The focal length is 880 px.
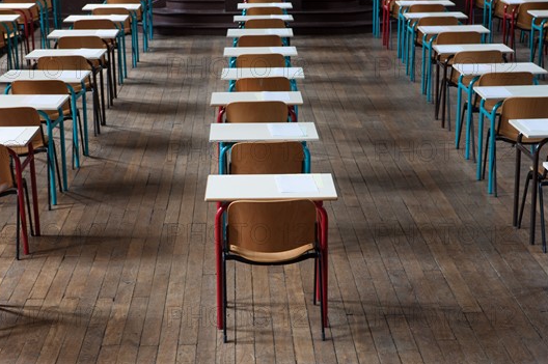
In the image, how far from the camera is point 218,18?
546 inches

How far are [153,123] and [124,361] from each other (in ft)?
15.1

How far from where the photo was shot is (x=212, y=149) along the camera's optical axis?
753 centimetres

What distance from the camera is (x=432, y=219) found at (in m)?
5.91

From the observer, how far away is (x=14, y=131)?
5.33 metres

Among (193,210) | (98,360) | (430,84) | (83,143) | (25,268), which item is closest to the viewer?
(98,360)

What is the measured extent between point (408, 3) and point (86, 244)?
6852mm

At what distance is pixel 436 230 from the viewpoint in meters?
5.71

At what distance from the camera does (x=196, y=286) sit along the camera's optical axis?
16.1 feet

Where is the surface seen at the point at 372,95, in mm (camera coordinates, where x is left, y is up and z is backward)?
(-1070, 940, -9574)

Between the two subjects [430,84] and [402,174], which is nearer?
[402,174]

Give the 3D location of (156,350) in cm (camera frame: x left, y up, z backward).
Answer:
(56, -80, -419)

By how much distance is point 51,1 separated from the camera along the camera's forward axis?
13.4 metres

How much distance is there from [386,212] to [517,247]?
0.98 m

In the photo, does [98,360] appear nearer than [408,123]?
Yes

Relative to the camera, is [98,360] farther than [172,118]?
No

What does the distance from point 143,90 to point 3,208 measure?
12.9 ft

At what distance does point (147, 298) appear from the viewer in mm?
4756

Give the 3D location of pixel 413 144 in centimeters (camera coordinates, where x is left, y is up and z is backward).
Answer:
(-122, 33, -769)

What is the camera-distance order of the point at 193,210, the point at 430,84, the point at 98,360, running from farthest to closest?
the point at 430,84, the point at 193,210, the point at 98,360

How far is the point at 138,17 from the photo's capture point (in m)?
11.9

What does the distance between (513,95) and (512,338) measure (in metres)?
2.39

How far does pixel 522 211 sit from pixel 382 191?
119cm
